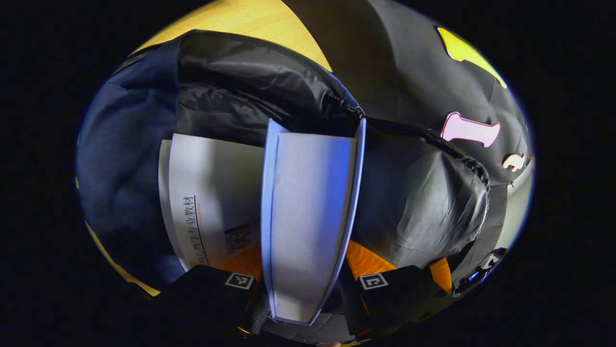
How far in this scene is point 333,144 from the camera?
6.2 centimetres

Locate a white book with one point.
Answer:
(211,193)

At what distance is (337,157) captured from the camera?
0.063 metres

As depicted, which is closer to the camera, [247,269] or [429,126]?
[247,269]

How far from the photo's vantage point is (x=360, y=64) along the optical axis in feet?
0.942

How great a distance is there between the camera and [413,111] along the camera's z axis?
36.4 cm

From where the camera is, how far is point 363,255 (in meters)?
0.084

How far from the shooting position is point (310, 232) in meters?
0.066

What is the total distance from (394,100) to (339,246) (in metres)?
0.501

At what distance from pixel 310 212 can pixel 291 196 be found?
0.038 ft

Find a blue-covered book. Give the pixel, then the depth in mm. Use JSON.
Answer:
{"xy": [308, 212], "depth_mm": 66}

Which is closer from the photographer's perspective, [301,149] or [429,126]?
[301,149]

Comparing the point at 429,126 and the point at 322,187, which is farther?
the point at 429,126

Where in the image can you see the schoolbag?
[130, 159]

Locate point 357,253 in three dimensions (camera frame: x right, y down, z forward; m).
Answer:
(0.034, 0.060, 0.088)

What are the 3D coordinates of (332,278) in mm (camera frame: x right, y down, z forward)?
(13, 64, 65)

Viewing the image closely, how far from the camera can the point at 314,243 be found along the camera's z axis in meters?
0.067

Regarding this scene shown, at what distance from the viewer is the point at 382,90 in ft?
1.157

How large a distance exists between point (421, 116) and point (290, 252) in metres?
0.552
